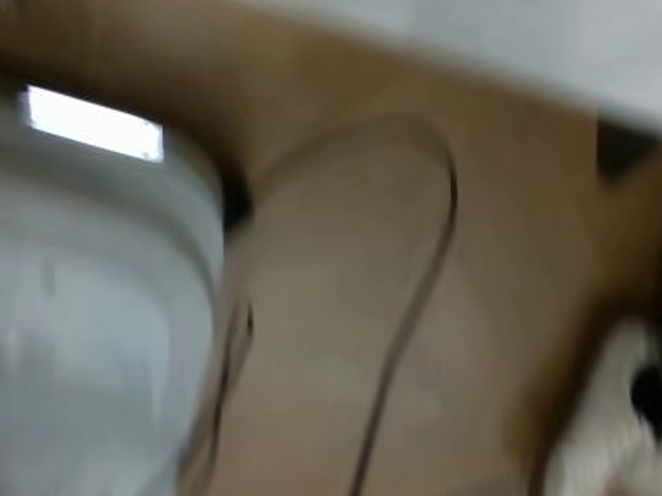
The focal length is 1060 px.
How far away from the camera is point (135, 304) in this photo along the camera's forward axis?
58.4 centimetres

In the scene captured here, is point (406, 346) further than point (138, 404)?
Yes

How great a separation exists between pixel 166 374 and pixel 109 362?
0.034 m

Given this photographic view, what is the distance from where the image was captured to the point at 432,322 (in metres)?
0.776

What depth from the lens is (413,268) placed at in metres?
0.760

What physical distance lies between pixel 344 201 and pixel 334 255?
0.133 feet

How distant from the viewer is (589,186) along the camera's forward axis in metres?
0.752

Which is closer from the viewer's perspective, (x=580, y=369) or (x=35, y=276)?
(x=35, y=276)

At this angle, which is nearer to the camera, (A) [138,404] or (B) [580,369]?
(A) [138,404]

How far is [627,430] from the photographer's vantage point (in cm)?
79.1

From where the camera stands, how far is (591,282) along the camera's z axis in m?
0.782

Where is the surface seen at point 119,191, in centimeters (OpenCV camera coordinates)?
(-11.8, -3.2, 58.9)

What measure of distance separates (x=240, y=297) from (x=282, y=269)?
0.120ft

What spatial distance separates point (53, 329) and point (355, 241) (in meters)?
0.245

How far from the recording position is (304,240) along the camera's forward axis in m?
0.745

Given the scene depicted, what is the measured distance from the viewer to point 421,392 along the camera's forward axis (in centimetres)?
79.3

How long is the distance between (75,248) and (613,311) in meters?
0.413

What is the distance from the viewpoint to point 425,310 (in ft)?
2.533

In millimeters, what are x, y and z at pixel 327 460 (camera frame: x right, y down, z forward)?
(-2, 162, 805)

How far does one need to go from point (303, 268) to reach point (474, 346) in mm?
142

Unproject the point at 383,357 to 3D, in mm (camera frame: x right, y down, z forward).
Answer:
(39, 80, 781)
